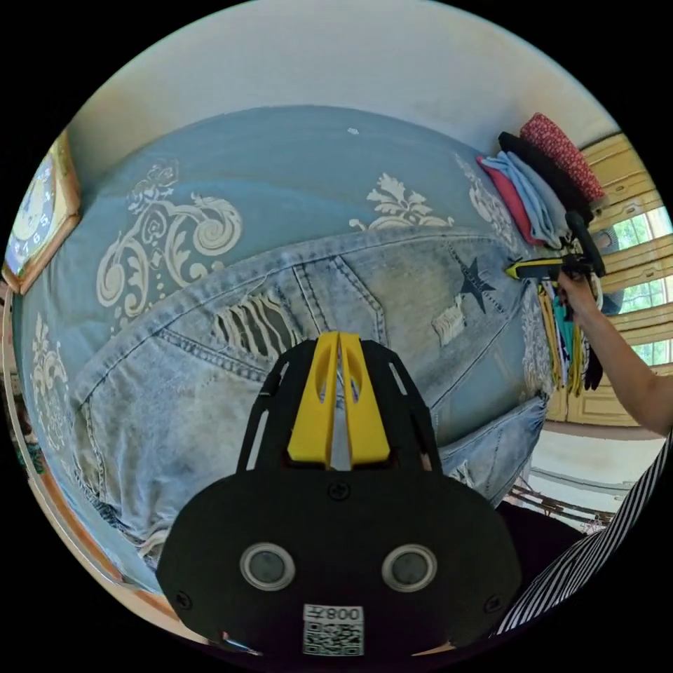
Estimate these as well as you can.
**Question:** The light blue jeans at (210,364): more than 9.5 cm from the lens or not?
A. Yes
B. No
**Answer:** A

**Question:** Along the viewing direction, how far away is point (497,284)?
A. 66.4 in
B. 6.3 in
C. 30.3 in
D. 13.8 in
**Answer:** D

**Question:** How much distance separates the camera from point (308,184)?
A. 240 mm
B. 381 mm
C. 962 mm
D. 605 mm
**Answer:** A

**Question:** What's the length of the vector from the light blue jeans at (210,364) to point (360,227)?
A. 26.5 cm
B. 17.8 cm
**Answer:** A

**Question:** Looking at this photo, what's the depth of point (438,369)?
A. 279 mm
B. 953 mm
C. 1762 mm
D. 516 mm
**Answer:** A

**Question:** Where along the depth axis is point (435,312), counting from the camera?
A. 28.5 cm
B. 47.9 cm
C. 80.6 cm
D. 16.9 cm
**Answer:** A

